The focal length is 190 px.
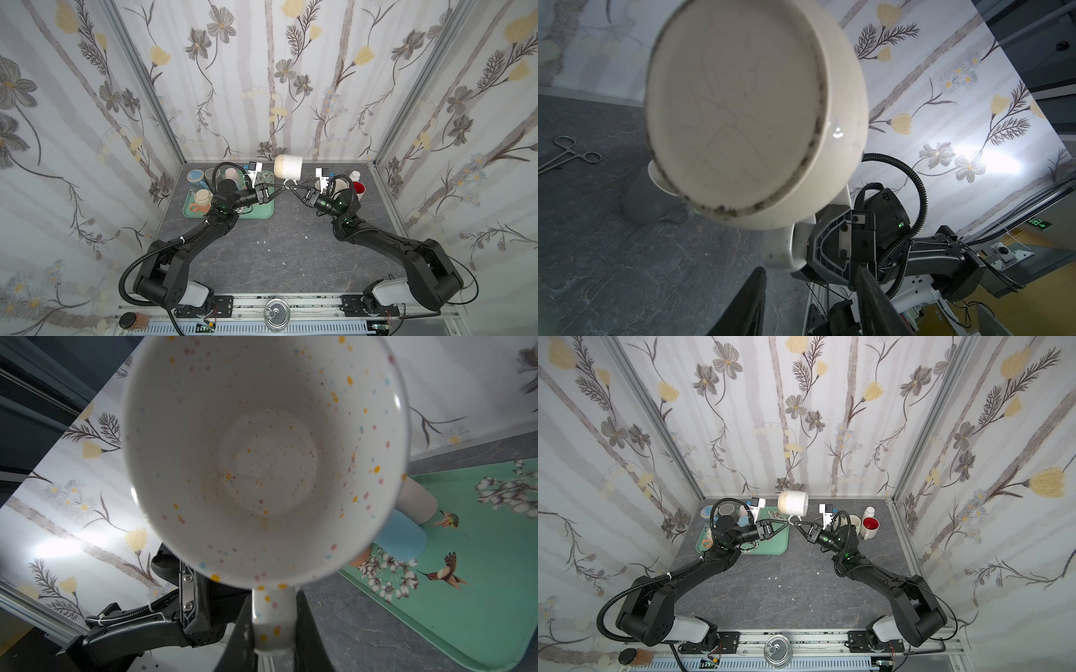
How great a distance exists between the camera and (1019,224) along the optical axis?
25.18 inches

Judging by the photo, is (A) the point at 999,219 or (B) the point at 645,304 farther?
(A) the point at 999,219

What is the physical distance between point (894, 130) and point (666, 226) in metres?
0.706

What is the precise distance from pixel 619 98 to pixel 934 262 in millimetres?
800

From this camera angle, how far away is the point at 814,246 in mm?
134

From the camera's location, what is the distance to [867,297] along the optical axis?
0.071 meters

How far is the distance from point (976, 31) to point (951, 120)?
27.1cm

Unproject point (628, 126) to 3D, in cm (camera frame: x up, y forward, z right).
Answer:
(8.6, 43.7, -43.1)

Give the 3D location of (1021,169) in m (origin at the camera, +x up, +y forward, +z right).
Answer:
(-0.011, 0.658, 0.733)

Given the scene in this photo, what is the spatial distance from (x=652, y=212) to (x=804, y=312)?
0.460 meters

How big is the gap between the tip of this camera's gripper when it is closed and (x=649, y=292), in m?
0.346

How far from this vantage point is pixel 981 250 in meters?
0.691

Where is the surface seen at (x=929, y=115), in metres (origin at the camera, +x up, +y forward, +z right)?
(0.169, 0.665, 0.410)

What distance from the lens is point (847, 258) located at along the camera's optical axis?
16.3cm

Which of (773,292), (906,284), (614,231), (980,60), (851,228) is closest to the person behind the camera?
(851,228)

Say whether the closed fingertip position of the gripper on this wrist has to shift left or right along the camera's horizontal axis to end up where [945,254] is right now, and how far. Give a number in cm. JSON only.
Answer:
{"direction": "right", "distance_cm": 24.1}

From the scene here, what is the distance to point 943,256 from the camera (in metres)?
0.336

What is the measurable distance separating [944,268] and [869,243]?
0.268 metres

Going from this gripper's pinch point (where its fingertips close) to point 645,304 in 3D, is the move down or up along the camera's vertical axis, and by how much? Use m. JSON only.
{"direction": "down", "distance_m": 0.141}

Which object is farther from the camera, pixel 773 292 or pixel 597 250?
pixel 773 292

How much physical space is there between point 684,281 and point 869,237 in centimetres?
35.1

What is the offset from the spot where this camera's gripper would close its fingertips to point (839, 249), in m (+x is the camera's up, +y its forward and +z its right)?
(-0.017, 0.070, 0.024)

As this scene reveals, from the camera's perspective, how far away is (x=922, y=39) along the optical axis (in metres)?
0.629

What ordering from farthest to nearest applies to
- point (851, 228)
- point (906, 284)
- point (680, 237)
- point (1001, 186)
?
point (1001, 186), point (906, 284), point (680, 237), point (851, 228)

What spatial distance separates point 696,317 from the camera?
32.1 centimetres

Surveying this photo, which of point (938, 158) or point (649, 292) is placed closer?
point (649, 292)

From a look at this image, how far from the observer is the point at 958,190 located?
2.273 ft
